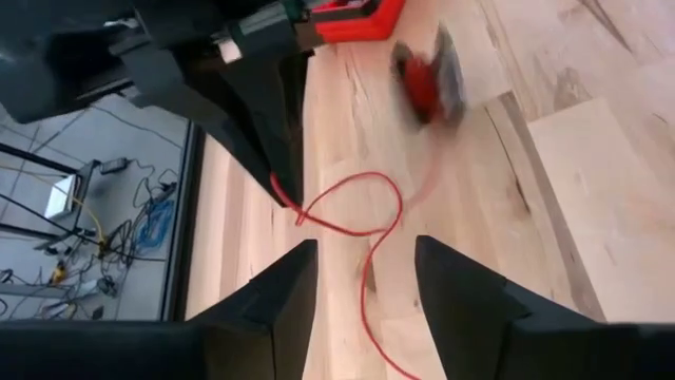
[INFO] the surface at <482, 233> → the surface at <391, 250> length (centimetres): 6.6
[INFO] depth of the surface at <42, 228> (centimetres): 241.7
[INFO] depth separation the surface at <172, 90> to the surface at <149, 121> (centimetres): 230.8
[INFO] depth to the surface at <485, 65> (centimetres): 27.0
[INFO] measured depth of the surface at <434, 153> (centimetres): 26.8
